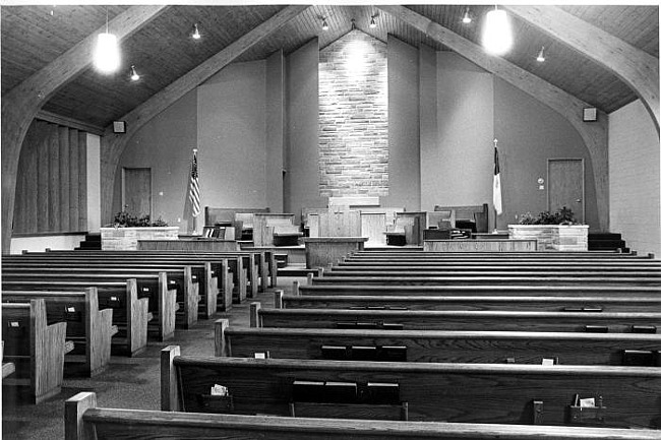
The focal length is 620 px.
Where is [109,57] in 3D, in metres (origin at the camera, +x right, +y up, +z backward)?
(-2.54, 1.87, -7.18)

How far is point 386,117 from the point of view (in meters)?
14.4

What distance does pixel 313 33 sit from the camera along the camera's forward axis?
45.5ft

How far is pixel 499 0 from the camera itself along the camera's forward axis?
2.23 meters

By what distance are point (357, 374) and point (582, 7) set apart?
8.16 m

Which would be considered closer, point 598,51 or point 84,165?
point 598,51

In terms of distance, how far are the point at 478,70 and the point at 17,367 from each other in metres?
11.9

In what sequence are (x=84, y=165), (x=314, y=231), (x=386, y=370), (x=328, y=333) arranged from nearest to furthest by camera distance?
(x=386, y=370)
(x=328, y=333)
(x=314, y=231)
(x=84, y=165)

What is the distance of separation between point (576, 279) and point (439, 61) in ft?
34.9

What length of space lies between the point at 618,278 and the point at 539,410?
8.70 feet

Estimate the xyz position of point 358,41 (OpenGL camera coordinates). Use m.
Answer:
(0.65, 4.19, -14.62)

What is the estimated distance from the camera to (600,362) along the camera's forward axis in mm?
2021

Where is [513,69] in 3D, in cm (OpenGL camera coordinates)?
(376, 310, -1286)

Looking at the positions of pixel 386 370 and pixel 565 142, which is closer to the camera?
pixel 386 370

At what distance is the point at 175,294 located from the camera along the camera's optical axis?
489 cm

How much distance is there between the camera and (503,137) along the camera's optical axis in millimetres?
13375

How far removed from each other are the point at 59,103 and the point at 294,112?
17.0 feet

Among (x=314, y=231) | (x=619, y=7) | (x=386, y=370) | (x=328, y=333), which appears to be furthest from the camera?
(x=314, y=231)

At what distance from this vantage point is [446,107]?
13766 millimetres

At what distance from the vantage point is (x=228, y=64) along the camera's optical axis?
45.3 ft

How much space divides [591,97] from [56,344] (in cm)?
1109

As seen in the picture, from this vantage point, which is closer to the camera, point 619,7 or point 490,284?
point 490,284

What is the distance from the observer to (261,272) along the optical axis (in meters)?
7.89
